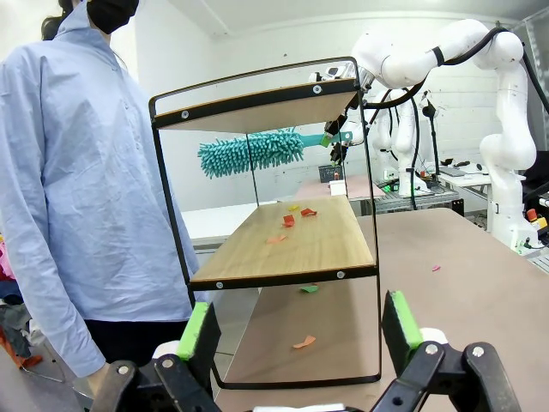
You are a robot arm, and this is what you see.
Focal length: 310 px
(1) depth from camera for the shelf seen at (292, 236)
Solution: Around 17 in
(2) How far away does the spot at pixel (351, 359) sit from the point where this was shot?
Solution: Around 15 in
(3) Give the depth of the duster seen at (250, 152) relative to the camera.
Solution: Around 31 in
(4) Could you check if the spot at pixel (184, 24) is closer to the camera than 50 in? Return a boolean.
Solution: False
